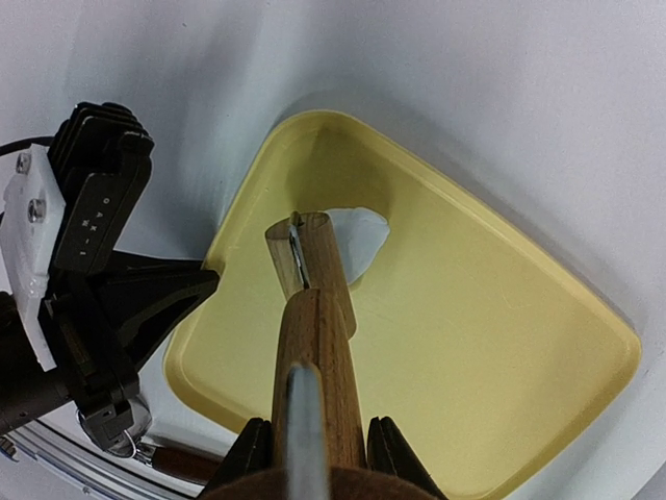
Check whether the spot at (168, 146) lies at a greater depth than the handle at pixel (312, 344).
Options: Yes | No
Yes
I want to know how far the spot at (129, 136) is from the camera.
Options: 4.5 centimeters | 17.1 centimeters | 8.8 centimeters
8.8 centimeters
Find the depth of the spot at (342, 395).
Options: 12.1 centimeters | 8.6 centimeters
8.6 centimeters
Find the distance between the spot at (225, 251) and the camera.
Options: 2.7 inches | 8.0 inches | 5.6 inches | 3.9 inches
8.0 inches
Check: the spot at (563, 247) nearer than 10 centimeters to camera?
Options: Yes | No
No
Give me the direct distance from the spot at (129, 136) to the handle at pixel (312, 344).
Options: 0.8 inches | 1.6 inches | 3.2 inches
3.2 inches
